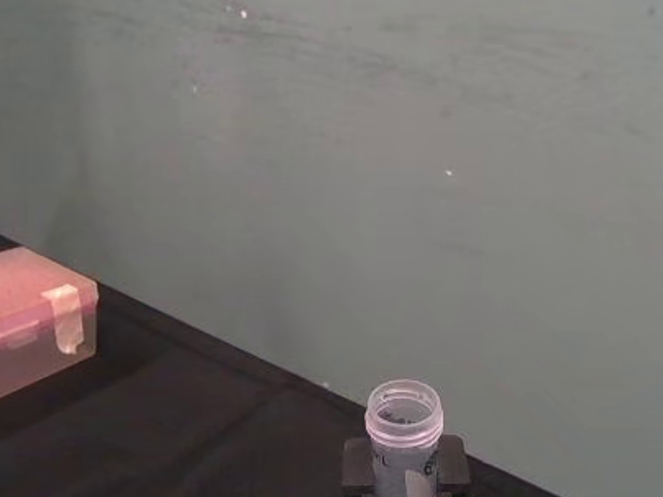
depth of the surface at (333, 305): 88.0 centimetres
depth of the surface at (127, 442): 37.4 centimetres
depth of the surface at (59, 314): 41.0 centimetres
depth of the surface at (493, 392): 78.8 centimetres
